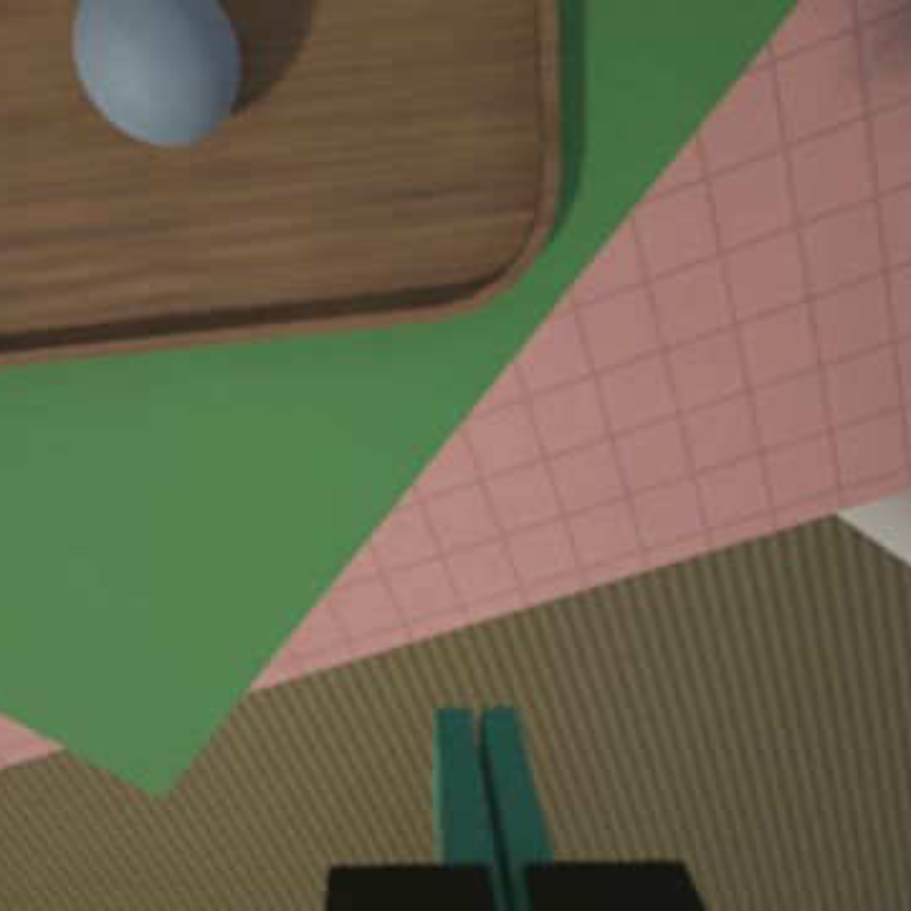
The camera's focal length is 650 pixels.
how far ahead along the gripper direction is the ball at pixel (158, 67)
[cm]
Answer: 12.0 cm forward.
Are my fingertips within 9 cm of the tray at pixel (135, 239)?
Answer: nope
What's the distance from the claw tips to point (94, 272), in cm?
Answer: approx 20.1 cm
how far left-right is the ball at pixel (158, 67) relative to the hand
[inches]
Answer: 2.7 in to the left to line up with the ball at pixel (158, 67).
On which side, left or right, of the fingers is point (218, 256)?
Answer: Left for point (218, 256).
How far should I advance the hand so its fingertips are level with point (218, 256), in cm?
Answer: About 16.1 cm along the axis.
